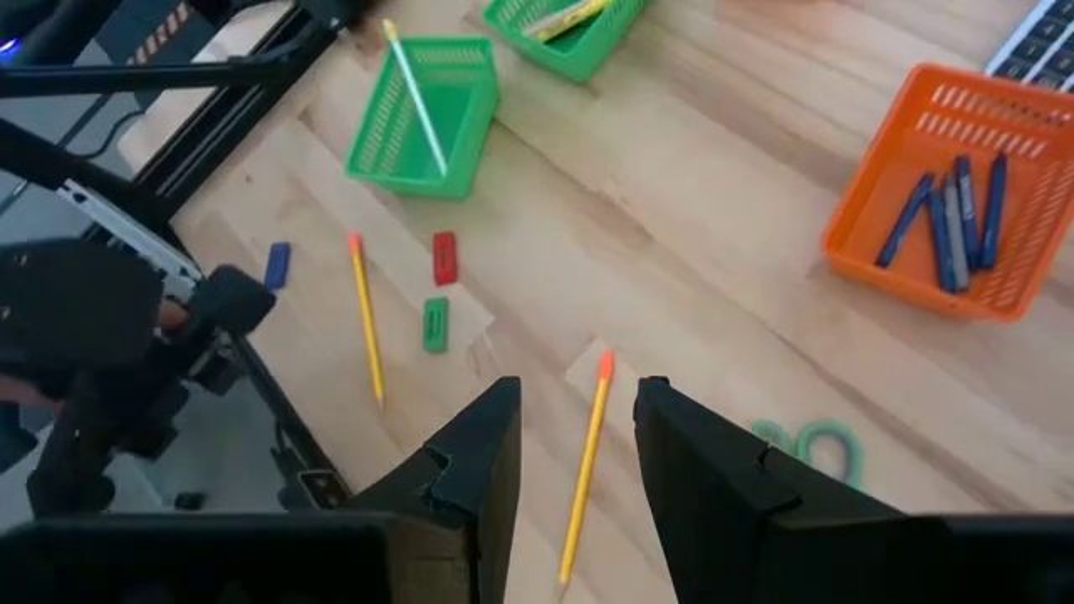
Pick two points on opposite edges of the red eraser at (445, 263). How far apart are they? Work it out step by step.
Physical size ≈ 5.0 cm
Edges: (445, 232), (445, 284)
Apparent size = 284 - 232 = 52 px
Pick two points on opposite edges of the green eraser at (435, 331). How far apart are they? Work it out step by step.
Physical size ≈ 5.1 cm
Edges: (435, 297), (435, 353)
Apparent size = 353 - 297 = 56 px
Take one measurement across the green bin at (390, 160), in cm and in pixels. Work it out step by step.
Physical size ≈ 11.9 cm
Edges: (372, 94), (488, 129)
Apparent size = sqrt((488 - 372)^2 + (129 - 94)^2) = 121 px
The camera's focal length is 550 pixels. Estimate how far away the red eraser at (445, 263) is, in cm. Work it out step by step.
Distance from the camera = focal length * physical size / apparent size = 550 * 5.0 / 52 = 52.9 cm
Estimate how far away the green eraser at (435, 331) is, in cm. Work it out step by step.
Distance from the camera = focal length * physical size / apparent size = 550 * 5.1 / 56 = 50.1 cm
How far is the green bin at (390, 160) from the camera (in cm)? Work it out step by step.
Distance from the camera = focal length * physical size / apparent size = 550 * 11.9 / 121 = 54.1 cm
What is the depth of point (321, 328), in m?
0.530
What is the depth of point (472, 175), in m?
0.515
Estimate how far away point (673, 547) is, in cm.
8.7
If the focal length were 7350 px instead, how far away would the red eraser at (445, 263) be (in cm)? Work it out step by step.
Distance from the camera = focal length * physical size / apparent size = 7350 * 5.0 / 52 = 706.7 cm
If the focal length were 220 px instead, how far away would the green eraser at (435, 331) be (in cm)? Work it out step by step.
Distance from the camera = focal length * physical size / apparent size = 220 * 5.1 / 56 = 20.0 cm
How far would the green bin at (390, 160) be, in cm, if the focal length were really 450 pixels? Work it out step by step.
Distance from the camera = focal length * physical size / apparent size = 450 * 11.9 / 121 = 44.3 cm
